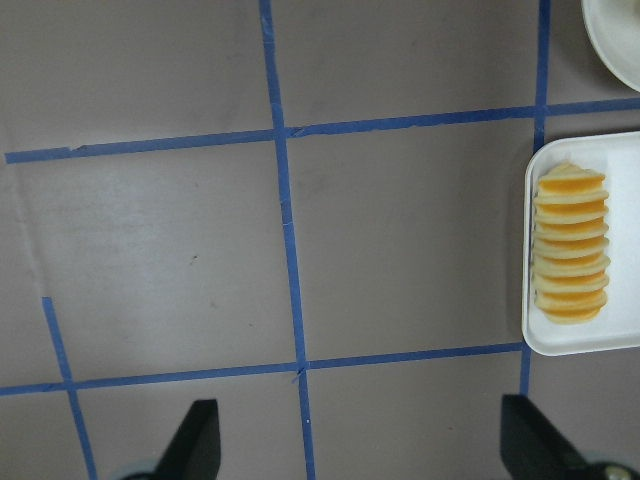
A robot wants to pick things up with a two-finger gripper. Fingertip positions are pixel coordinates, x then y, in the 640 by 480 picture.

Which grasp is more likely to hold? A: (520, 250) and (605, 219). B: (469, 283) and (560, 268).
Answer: A

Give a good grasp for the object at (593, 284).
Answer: [[518, 267], [610, 256]]

